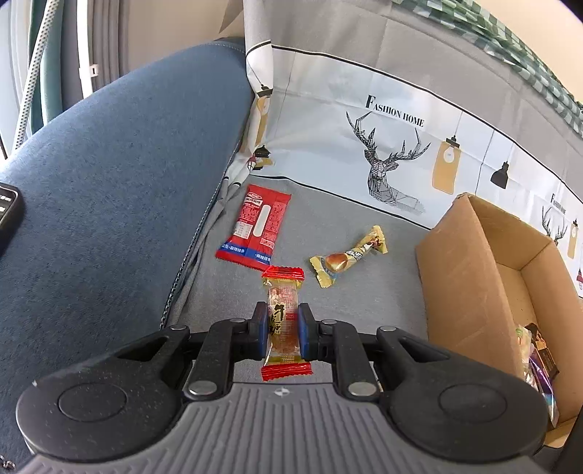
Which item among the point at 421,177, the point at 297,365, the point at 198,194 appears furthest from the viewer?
the point at 421,177

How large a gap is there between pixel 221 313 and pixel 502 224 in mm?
435

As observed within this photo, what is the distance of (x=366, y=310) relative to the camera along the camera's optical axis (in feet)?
1.040

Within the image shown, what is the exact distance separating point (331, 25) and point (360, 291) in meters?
0.480

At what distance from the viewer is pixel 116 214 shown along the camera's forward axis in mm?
148

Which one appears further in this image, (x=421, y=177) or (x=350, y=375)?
(x=421, y=177)

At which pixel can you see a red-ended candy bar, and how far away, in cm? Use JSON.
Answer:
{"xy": [283, 321], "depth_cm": 14.9}

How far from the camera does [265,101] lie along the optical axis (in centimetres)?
39.8

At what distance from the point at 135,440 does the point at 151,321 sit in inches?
6.69

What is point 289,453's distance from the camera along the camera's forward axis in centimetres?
3.9

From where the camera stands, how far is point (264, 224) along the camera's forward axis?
0.354 m

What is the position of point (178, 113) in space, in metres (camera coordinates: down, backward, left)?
(-0.129, -0.230, 0.103)

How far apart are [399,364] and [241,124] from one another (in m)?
0.395

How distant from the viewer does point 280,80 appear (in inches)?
18.07

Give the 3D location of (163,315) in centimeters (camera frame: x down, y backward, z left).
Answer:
(6.4, -22.1, 10.8)

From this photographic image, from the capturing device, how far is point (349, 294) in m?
0.327

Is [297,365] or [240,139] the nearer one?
[297,365]

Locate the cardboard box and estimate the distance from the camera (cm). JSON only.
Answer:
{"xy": [470, 263], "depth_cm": 26.6}

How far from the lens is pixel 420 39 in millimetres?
380
